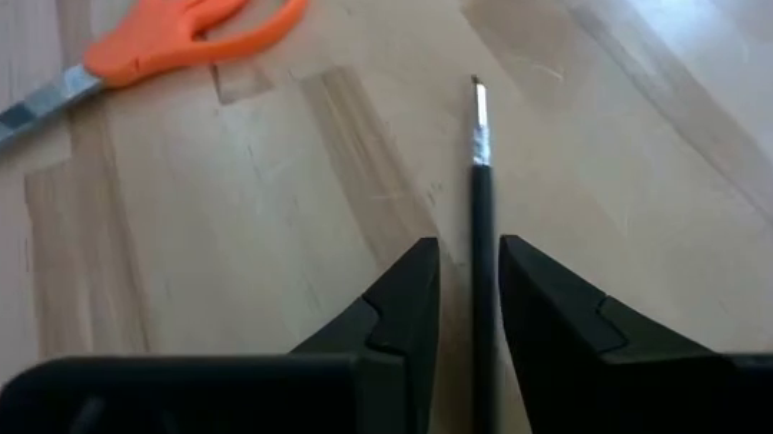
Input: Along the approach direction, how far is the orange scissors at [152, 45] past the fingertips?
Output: The orange scissors at [152, 45]: 0.057 meters.
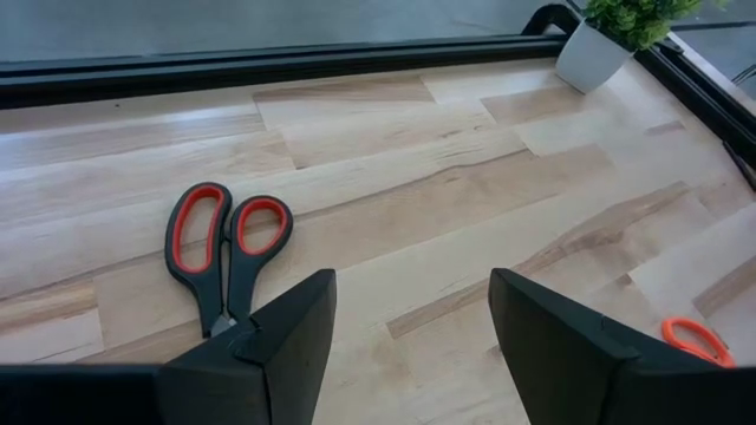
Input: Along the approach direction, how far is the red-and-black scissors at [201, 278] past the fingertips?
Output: The red-and-black scissors at [201, 278]: 0.099 meters.
